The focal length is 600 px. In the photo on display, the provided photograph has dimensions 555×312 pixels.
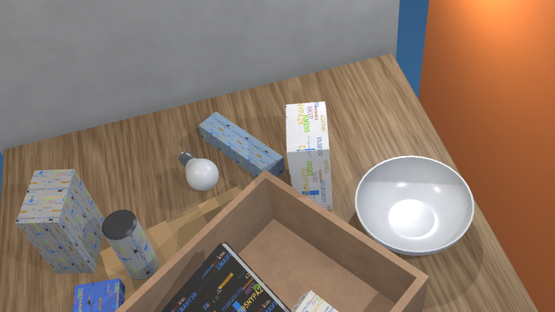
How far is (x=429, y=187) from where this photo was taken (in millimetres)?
1021

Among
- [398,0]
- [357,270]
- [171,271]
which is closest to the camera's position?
[171,271]

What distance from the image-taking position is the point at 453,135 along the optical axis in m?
1.25

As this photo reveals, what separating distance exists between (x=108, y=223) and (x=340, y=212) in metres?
0.38

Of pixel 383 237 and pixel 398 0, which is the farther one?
pixel 398 0

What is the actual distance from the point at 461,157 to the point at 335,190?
0.34m

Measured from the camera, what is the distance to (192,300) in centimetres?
82.7

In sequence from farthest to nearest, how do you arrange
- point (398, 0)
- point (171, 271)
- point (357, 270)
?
point (398, 0), point (357, 270), point (171, 271)

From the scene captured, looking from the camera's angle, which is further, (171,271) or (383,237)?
(383,237)

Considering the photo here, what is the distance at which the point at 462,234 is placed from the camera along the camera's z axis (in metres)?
0.91

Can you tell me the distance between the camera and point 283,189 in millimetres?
918

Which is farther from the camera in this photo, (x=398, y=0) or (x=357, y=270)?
(x=398, y=0)

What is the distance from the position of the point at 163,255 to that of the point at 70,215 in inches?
6.72

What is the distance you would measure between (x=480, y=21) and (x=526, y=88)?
0.16 metres

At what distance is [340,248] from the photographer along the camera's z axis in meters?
0.91

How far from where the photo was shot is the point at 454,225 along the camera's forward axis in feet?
3.17

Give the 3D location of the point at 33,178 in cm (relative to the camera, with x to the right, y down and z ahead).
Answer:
(-38.1, 3.5, 93.4)

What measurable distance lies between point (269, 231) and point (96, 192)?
13.35 inches

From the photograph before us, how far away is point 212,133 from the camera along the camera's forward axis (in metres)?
1.12

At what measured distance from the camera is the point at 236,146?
1089mm

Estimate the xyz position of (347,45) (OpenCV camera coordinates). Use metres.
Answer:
(0.141, -0.224, 1.217)

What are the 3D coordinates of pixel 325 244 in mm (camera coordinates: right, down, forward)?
(76, 139, 943)

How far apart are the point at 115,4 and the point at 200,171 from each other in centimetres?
31.9
